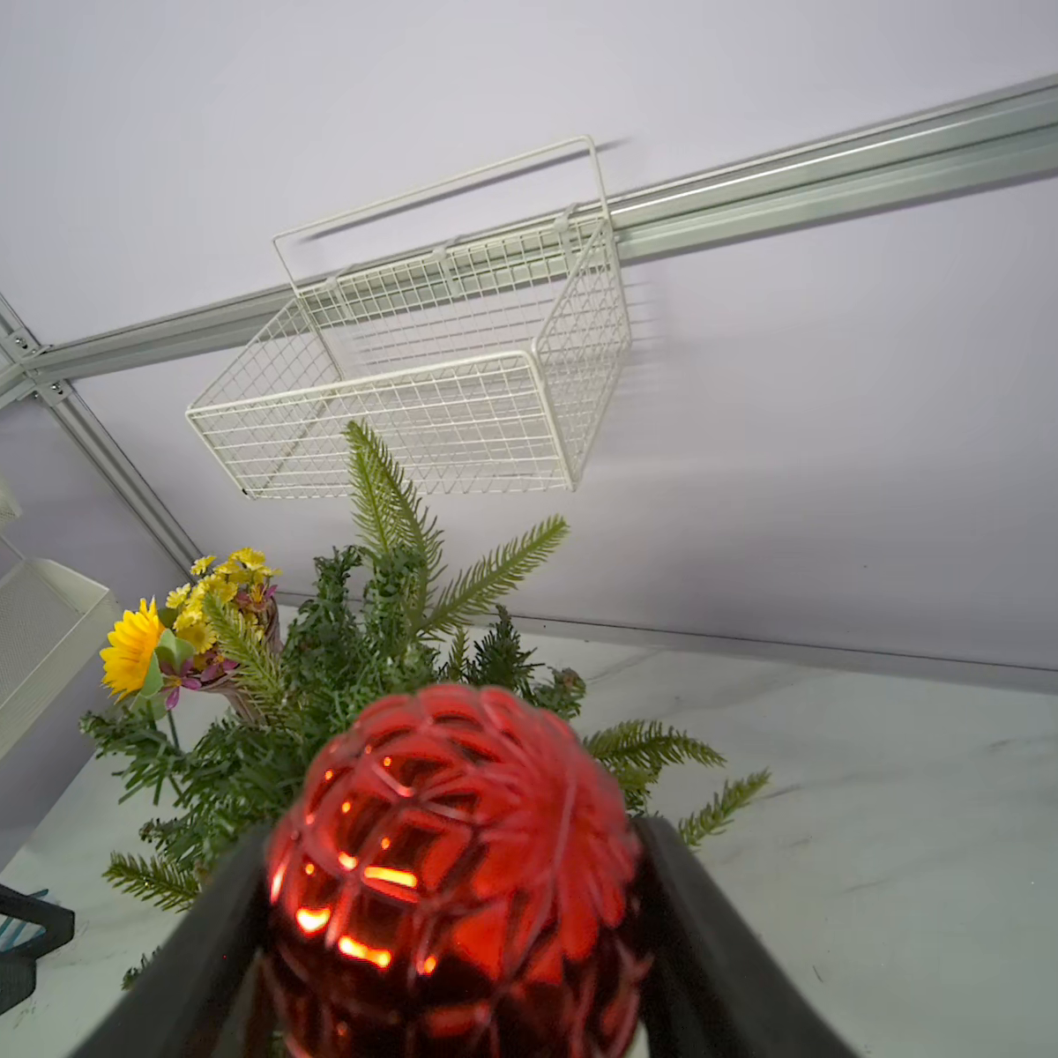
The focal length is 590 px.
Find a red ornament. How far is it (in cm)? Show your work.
Position in the image: (454, 846)
Opposite edges: (267, 871), (635, 871)
Size in the image = 635 - 267 = 368 px
Physical size ~ 4.6 cm
Depth = focal length * physical size / size in the image = 590 * 4.6 / 368 = 7.4 cm
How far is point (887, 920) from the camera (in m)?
0.389
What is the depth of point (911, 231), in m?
0.323
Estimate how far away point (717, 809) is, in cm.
22.6
